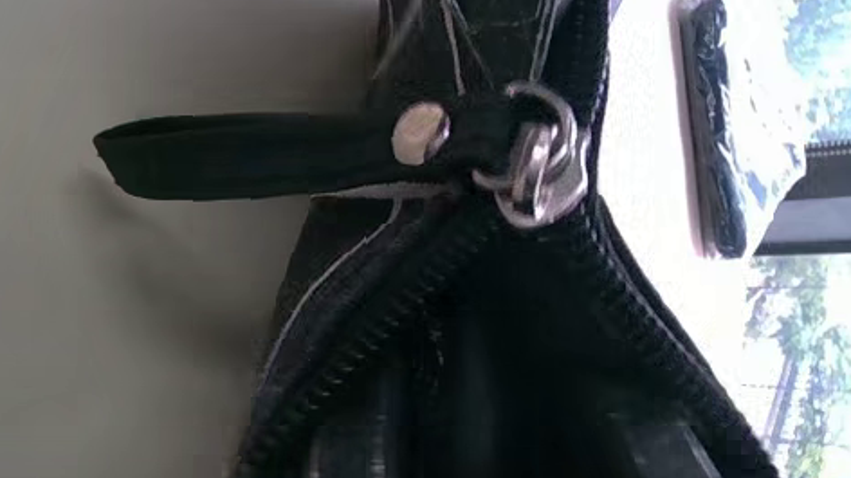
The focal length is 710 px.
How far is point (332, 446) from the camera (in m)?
0.061
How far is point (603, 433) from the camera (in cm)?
6.3
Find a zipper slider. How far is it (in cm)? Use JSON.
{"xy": [541, 186], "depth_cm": 6.6}
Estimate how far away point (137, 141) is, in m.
0.093
